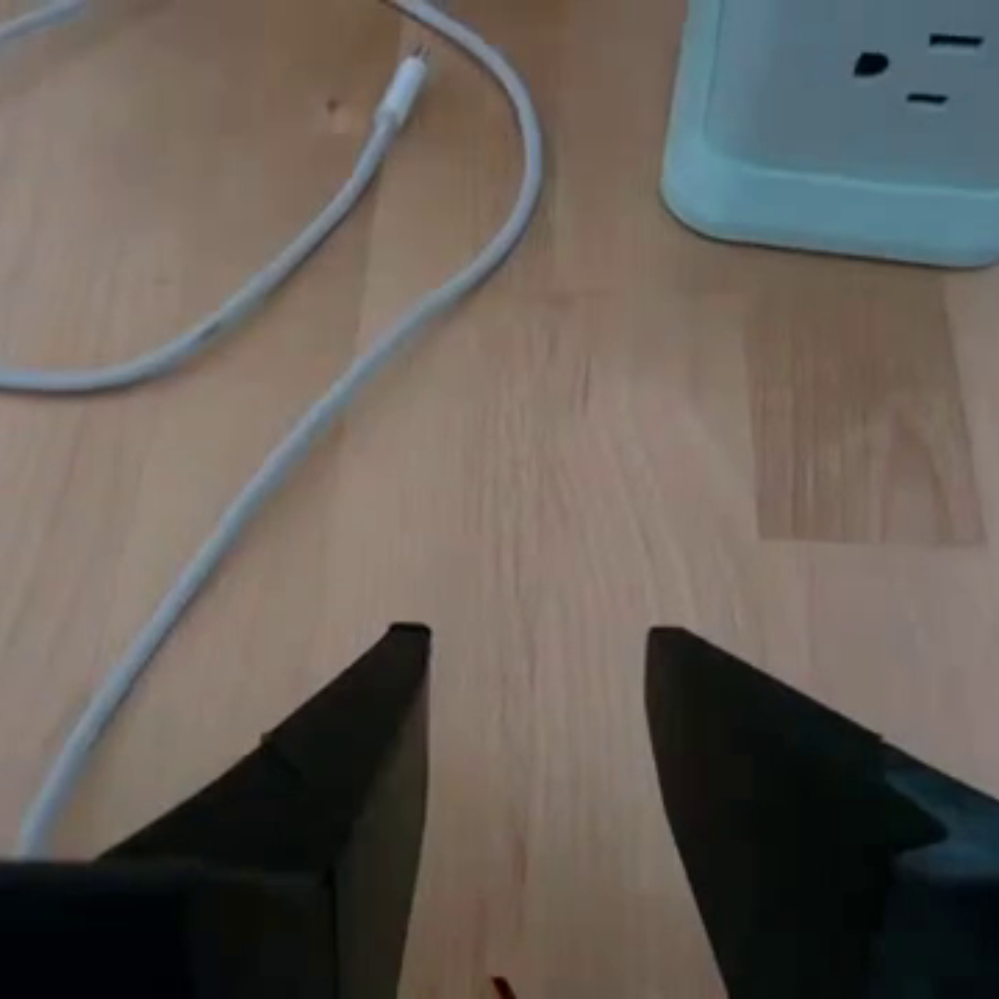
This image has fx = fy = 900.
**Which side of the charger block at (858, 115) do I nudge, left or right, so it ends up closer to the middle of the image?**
right

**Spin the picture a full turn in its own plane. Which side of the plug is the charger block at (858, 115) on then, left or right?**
right

